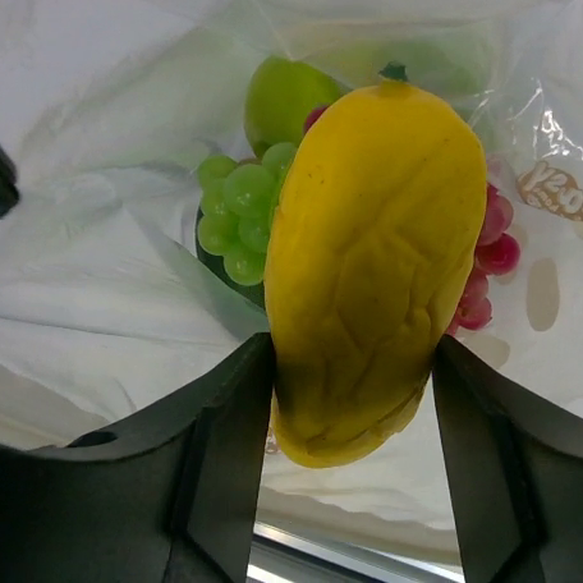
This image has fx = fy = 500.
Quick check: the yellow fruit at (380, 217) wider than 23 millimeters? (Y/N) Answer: Y
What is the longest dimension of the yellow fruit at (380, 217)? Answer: I'd put the yellow fruit at (380, 217) at 103 millimeters.
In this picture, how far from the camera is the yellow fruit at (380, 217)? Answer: 110 millimeters from the camera.
